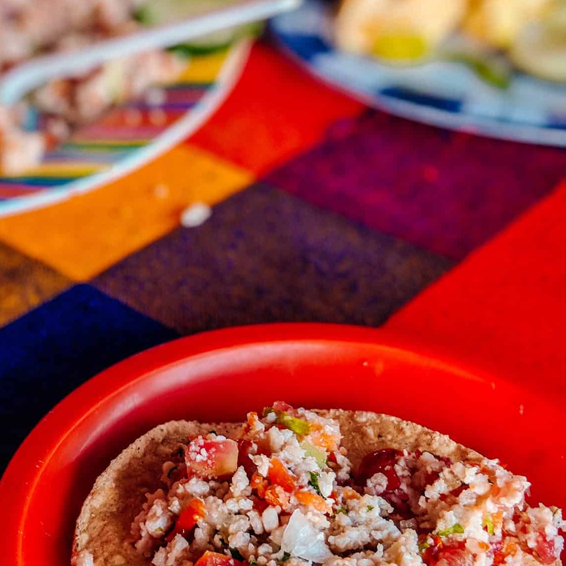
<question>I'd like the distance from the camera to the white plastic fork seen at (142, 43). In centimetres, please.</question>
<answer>About 50.0 centimetres.</answer>
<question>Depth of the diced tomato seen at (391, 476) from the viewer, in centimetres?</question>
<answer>Looks like 33.9 centimetres.</answer>
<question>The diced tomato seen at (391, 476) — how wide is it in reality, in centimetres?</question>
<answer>roughly 1.3 centimetres</answer>
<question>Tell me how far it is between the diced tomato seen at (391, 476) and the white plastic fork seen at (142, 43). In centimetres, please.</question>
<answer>22.2 centimetres</answer>
